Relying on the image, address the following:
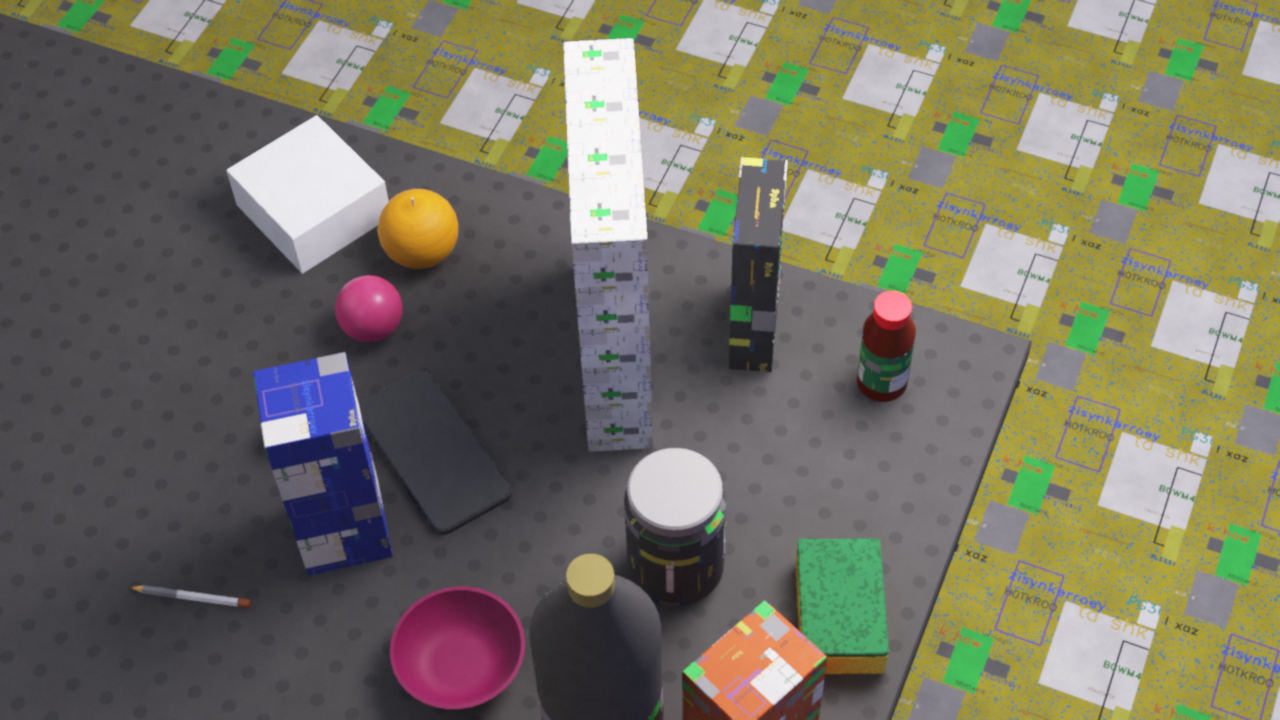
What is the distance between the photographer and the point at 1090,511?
2.42 meters

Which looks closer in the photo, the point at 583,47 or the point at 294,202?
the point at 583,47

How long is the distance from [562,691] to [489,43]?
1782mm

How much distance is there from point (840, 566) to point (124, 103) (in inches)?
33.63

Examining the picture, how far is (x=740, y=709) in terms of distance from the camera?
1364 millimetres

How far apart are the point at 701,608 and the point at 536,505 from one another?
0.17m

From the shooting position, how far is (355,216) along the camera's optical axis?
1750 mm

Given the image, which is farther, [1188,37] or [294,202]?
[1188,37]

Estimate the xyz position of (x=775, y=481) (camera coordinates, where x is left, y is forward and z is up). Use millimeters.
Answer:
(-114, 1617, -102)

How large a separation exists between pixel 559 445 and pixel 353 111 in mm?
1315

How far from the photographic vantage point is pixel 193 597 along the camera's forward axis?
1.56 metres

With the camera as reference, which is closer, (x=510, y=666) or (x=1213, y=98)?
(x=510, y=666)

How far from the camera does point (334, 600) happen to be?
5.123 ft

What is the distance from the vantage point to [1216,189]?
2.71 metres

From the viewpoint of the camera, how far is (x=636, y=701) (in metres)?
1.29

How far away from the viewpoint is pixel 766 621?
4.602 feet

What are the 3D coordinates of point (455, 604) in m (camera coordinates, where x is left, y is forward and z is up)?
(0.147, 1.537, -0.195)

